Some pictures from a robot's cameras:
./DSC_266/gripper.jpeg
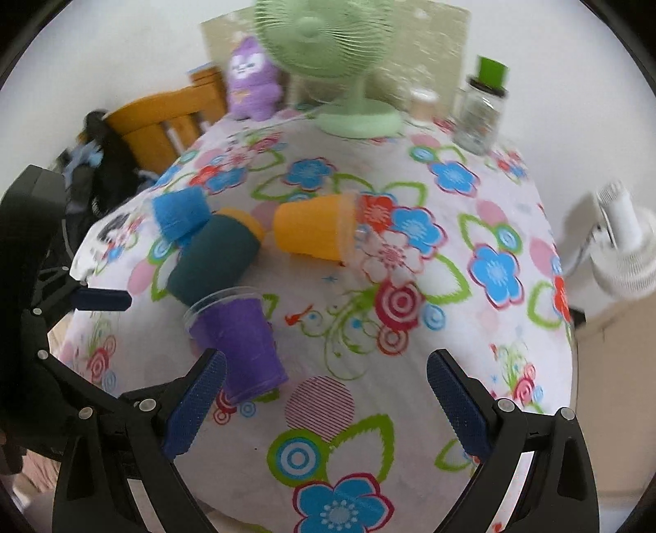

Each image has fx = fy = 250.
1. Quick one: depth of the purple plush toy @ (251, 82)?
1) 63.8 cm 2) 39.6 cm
2)
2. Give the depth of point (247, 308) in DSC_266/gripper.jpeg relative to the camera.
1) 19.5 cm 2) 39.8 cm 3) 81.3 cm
1)
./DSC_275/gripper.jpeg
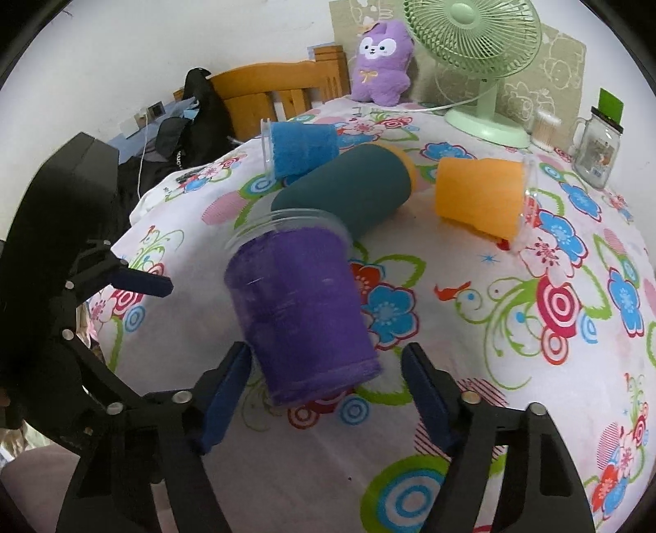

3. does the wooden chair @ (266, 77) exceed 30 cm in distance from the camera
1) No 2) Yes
2)
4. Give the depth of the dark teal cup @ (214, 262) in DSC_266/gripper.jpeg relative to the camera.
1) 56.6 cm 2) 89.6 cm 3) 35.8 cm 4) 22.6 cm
4)
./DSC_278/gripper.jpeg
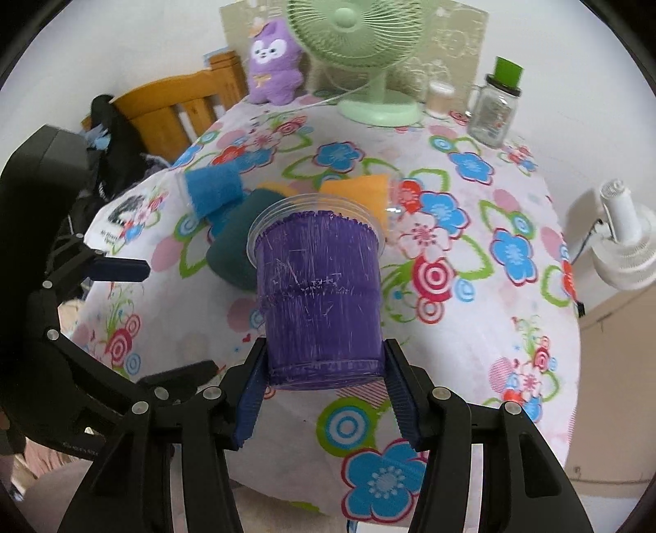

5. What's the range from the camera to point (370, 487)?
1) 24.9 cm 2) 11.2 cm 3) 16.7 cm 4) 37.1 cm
3)
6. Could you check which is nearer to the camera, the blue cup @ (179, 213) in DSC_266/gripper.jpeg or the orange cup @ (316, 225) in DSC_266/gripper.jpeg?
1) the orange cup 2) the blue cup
1)
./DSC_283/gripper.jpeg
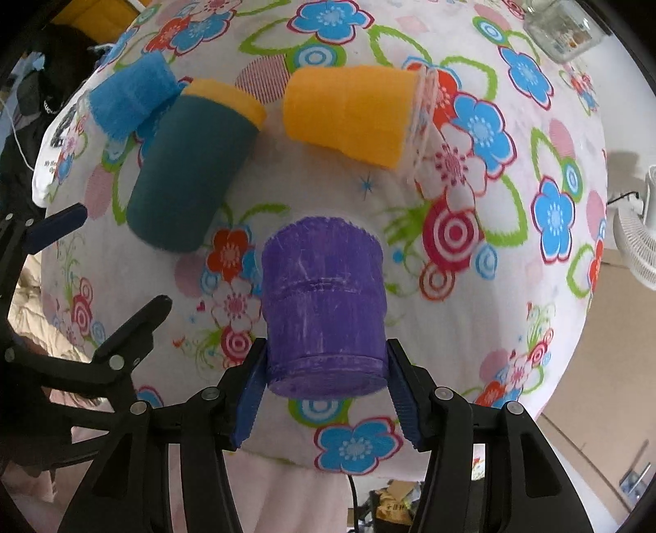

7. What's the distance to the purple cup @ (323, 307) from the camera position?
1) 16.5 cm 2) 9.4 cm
2)
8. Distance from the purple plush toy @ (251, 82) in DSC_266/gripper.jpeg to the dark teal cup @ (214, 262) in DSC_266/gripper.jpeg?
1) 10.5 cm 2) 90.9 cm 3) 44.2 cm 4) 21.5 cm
3)
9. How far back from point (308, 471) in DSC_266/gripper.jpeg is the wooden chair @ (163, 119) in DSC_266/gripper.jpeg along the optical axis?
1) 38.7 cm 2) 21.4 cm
1)
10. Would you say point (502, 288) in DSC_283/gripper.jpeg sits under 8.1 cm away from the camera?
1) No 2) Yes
1)
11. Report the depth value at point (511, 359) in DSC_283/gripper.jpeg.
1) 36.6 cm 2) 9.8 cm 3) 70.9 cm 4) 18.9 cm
4)
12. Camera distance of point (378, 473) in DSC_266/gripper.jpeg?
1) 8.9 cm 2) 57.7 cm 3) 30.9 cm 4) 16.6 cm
4)
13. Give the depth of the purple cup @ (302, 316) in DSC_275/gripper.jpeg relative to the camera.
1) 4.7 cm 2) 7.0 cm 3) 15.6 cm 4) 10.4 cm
4)
